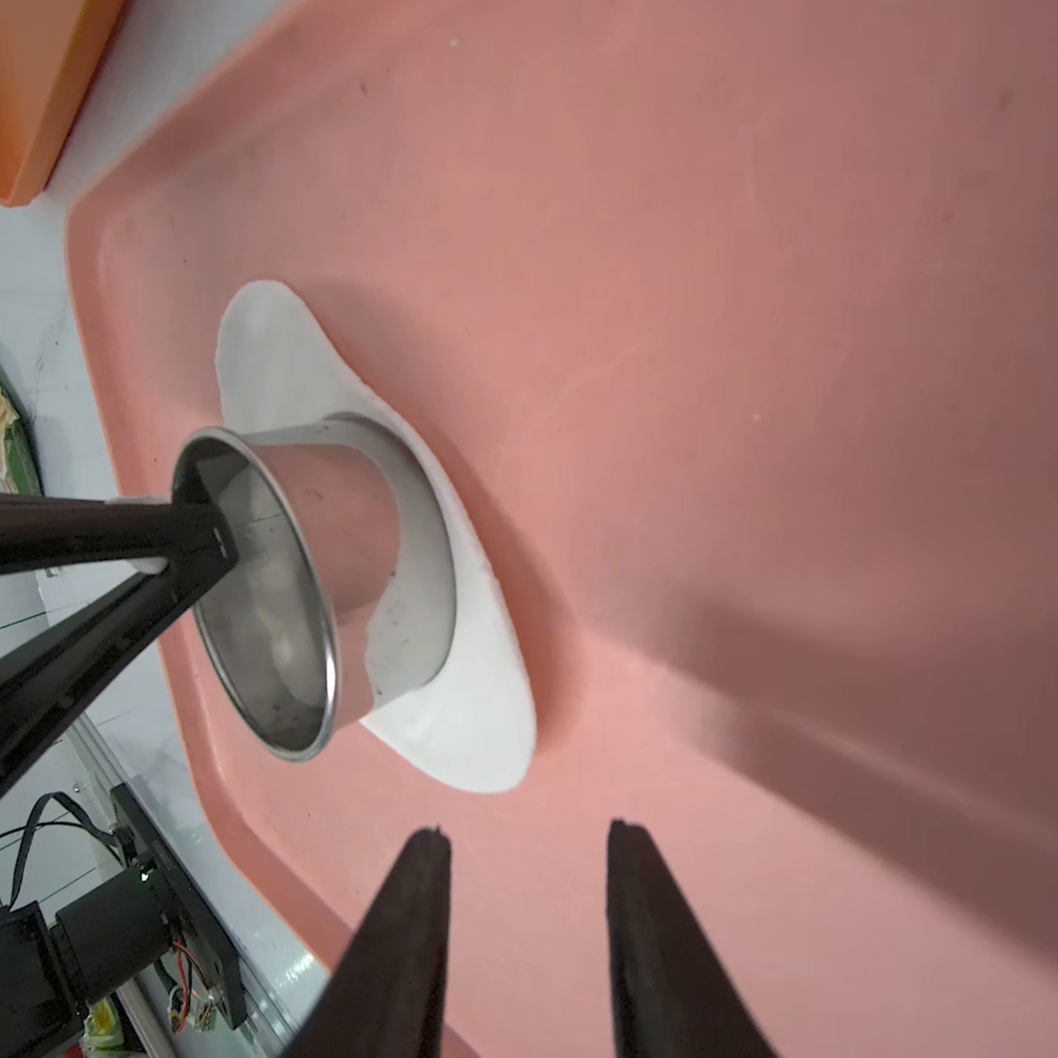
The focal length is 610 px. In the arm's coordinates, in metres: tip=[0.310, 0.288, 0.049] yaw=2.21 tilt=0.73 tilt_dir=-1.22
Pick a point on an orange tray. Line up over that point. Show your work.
Orange tray: at (27, 22)
Going straight down, the gripper lands at: (645, 760)
Error right in the image ~ -0.290 m
Error up in the image ~ 0.185 m
Image right, in the arm's axes = (cos(yaw), sin(yaw)) = (cos(2.21), sin(2.21)) = (-0.597, 0.803)
Image up, in the arm's axes = (-sin(yaw), cos(yaw)) = (-0.803, -0.597)
Move = error right * image right + error up * image up = -0.290 * (-0.597, 0.803) + 0.185 * (-0.803, -0.597) = (0.025, -0.343) m
Target = tip + move = (0.310, 0.288) + (0.025, -0.343) = (0.335, -0.055) m
Distance to move = sqrt(0.025**2 + (-0.343)**2) = 0.344 m
Already lined up (within 0.02 m)? 0.344 >= 0.02, so no
